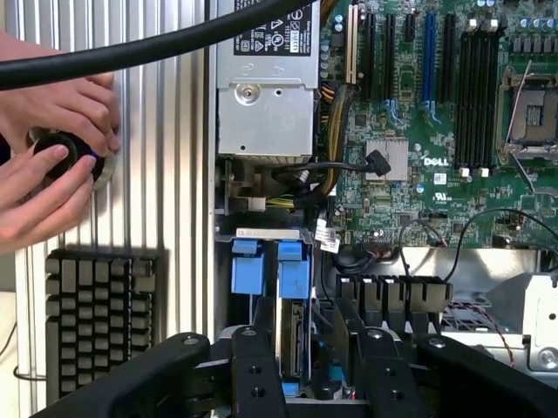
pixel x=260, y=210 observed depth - 0.299 m
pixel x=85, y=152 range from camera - 0.364 m
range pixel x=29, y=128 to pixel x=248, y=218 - 0.261 m
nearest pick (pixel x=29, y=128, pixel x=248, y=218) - pixel x=248, y=218
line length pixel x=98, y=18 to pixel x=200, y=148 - 0.186 m
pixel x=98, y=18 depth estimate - 0.385 m
